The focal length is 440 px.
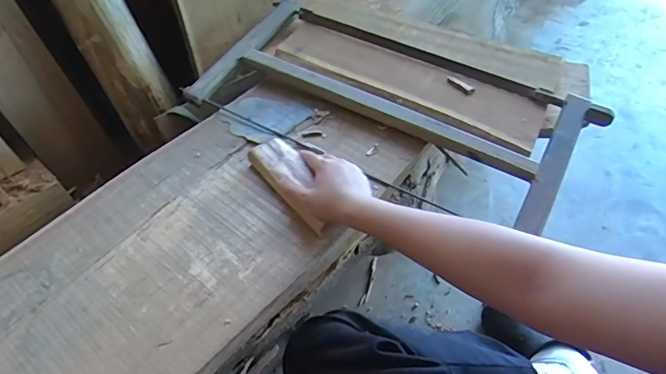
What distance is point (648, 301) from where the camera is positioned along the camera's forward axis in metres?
0.306

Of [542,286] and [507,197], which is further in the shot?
[507,197]

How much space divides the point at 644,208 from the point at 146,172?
1.018 meters

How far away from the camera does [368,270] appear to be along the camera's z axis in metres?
0.892

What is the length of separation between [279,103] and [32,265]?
402 mm

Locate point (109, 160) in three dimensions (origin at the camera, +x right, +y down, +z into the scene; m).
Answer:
(-0.429, -0.053, 0.886)

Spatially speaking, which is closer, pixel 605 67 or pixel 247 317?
pixel 247 317

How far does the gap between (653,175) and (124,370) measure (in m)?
1.152

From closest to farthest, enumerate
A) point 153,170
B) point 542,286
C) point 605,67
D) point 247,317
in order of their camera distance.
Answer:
point 542,286
point 247,317
point 153,170
point 605,67

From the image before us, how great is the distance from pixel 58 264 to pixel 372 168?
1.398 ft

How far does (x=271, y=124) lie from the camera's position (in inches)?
28.23

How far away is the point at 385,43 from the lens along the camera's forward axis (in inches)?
30.53

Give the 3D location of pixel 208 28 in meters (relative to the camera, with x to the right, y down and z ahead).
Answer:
(-0.228, -0.292, 0.822)

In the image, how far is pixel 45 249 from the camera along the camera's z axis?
586 millimetres

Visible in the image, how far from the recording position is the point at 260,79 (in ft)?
2.600

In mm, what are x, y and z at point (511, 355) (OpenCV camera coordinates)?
(265, 250, 653)

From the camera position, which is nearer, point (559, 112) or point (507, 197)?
point (559, 112)

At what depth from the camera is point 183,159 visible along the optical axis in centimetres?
66.9

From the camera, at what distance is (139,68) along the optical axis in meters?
0.791

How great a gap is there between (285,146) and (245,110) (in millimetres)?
127

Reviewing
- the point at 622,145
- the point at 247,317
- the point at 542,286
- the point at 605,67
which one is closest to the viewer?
the point at 542,286

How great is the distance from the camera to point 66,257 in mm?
578

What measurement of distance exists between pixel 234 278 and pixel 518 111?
498 millimetres
